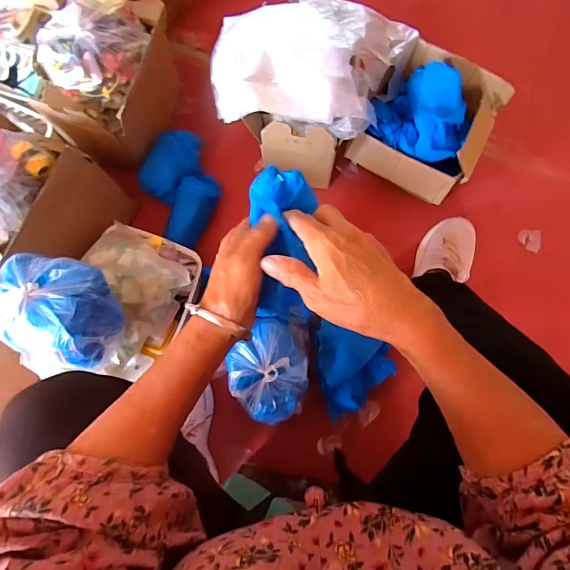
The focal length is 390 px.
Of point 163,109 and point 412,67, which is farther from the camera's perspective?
point 163,109

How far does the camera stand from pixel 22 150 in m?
0.58

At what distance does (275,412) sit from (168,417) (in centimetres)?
36.7

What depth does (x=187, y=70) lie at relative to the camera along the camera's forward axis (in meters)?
0.87

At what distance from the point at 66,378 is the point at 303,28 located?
1.952ft

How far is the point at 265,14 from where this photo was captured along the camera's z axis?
0.63m

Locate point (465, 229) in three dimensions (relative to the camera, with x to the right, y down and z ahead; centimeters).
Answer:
(34.3, -10.5, 73.2)

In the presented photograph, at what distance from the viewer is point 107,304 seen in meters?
0.53

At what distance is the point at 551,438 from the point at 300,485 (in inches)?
18.56

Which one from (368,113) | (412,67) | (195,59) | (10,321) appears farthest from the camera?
(195,59)

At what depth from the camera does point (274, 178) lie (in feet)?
1.15

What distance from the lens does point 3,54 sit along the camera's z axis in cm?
81.8

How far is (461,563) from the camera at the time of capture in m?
0.22

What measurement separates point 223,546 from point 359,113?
0.57 meters

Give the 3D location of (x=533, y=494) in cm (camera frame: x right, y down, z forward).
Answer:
(15.4, 13.0, 24.3)

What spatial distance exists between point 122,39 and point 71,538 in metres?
0.69

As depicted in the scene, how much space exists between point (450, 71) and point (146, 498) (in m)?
0.69

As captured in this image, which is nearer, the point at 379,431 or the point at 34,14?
the point at 379,431

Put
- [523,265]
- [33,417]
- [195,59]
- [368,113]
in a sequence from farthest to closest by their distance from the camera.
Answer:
1. [195,59]
2. [523,265]
3. [368,113]
4. [33,417]

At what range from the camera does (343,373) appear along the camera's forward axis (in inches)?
26.68

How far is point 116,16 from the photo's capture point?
2.064 feet

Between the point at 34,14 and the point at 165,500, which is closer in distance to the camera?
the point at 165,500

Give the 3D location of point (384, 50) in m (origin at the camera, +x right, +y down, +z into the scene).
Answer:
(0.167, -0.392, 0.639)
